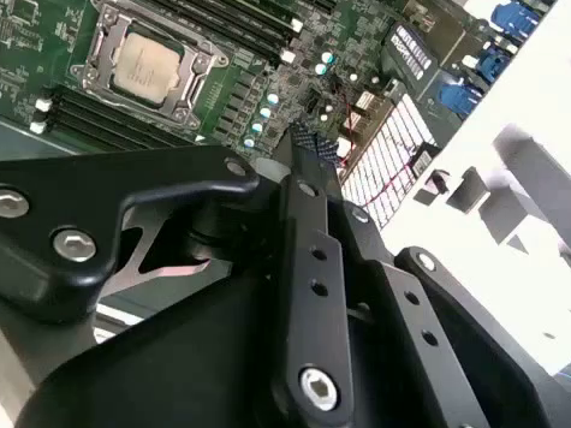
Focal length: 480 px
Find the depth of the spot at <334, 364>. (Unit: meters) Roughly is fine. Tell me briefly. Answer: The z-distance from the camera to the spot at <334, 364> is 0.07 m.
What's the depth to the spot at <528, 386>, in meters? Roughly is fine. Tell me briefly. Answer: The spot at <528, 386> is at a depth of 0.09 m.
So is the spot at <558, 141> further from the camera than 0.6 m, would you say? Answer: no
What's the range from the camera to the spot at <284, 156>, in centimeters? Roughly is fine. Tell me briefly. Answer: The camera is separated from the spot at <284, 156> by 15 cm.
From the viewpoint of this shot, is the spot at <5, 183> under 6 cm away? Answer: no
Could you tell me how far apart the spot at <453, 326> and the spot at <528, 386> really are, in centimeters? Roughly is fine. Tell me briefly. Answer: From the spot at <453, 326> to the spot at <528, 386> it is 2 cm.
